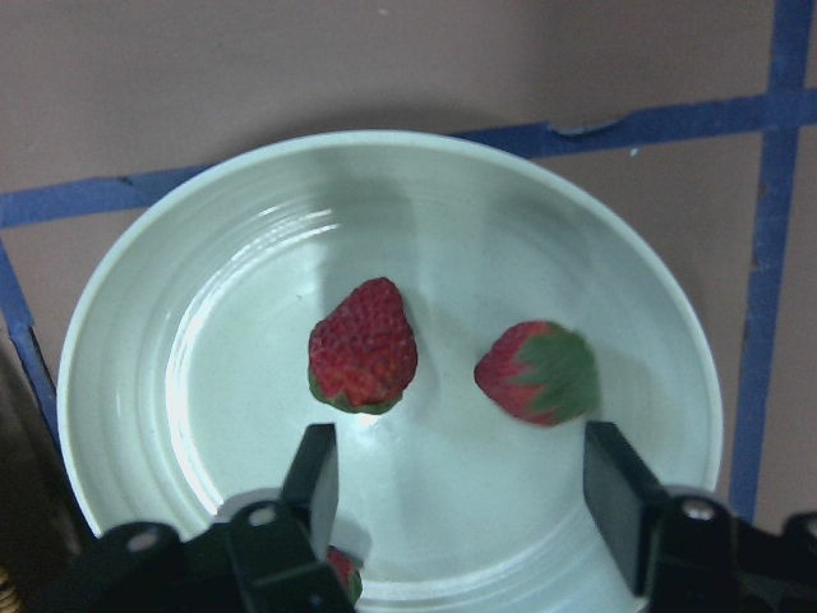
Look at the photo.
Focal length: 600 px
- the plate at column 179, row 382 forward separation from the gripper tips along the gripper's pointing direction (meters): 0.034
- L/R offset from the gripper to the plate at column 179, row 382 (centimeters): left by 9.0
